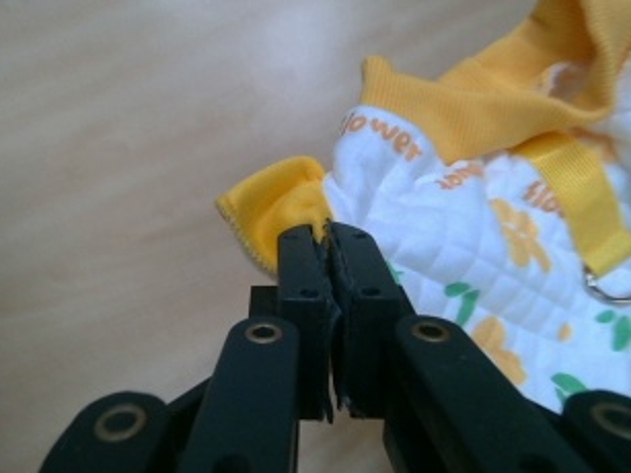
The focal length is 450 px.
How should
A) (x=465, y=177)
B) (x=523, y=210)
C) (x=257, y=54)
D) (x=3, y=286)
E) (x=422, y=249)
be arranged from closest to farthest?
(x=422, y=249)
(x=465, y=177)
(x=523, y=210)
(x=3, y=286)
(x=257, y=54)

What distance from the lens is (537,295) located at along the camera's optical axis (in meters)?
0.139

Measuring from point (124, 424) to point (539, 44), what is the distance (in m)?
0.162

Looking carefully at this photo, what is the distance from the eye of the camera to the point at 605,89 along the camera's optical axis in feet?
0.474

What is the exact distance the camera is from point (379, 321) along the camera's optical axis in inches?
2.97

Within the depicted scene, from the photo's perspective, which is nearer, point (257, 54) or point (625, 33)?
point (625, 33)

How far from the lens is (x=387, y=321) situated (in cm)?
7.6

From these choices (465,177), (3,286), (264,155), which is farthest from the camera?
(264,155)

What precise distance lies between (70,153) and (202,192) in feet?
0.244

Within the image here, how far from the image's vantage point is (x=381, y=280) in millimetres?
79

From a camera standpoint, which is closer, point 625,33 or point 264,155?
point 625,33

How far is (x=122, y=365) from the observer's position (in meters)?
0.159

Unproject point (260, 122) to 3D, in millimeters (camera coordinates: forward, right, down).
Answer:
(228, -29, -59)

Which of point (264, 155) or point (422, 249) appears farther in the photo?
point (264, 155)

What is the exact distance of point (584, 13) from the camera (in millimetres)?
140

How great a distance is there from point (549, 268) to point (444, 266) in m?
0.055

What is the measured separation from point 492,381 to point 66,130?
0.771 feet

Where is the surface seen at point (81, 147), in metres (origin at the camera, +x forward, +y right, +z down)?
(0.216, -0.119, -0.045)

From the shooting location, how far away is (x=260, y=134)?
223 mm

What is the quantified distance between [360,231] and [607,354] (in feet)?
0.340

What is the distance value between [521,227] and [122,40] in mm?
248

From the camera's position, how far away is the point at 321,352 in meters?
0.078

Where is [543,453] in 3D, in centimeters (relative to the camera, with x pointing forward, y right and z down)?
(5.0, 2.4, 2.3)
